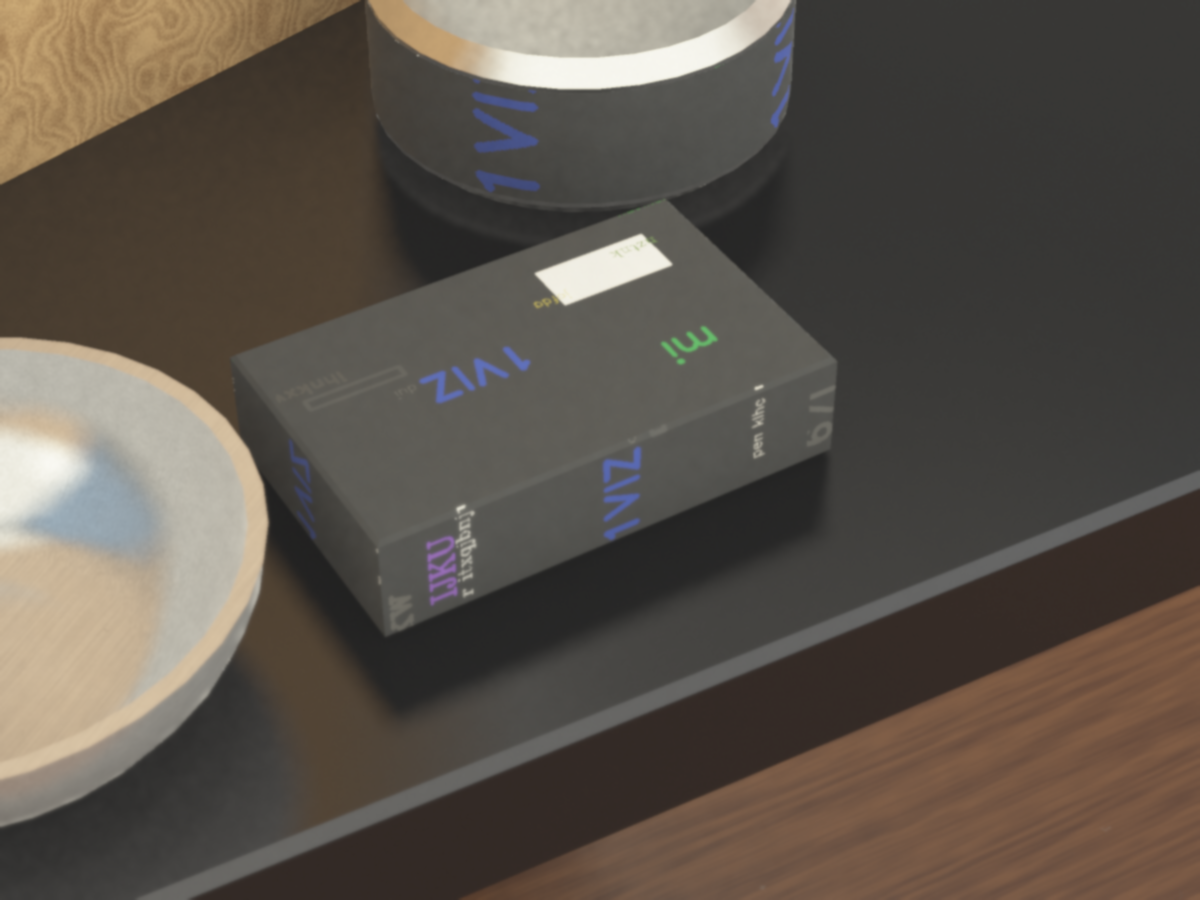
Tell me the distance from the viewpoint to the box @ x=530, y=410.
[a] 0.41 meters
[b] 0.78 meters
[a]

Okay, the spot at pixel x=488, y=126 versus the spot at pixel x=1095, y=802: which one's closer to the camera?
[a] the spot at pixel x=1095, y=802
[b] the spot at pixel x=488, y=126
[b]

depth of the spot at pixel x=52, y=59
[a] 0.06 meters
[b] 0.24 meters
[c] 0.49 meters
[d] 0.12 meters
[c]

farther from camera: the spot at pixel x=246, y=667 or the spot at pixel x=763, y=147?
[a] the spot at pixel x=763, y=147
[b] the spot at pixel x=246, y=667
[a]

please estimate depth for the spot at pixel x=202, y=574
[a] 0.18 meters
[b] 0.39 meters
[b]

Where along the depth axis is the spot at pixel x=97, y=460, counting from the camera?
[a] 0.28 meters
[b] 0.41 meters
[b]

Give me the direct distance from the spot at pixel x=52, y=59 to the box @ x=530, y=410.
[a] 0.20 meters
[b] 0.14 meters
[b]

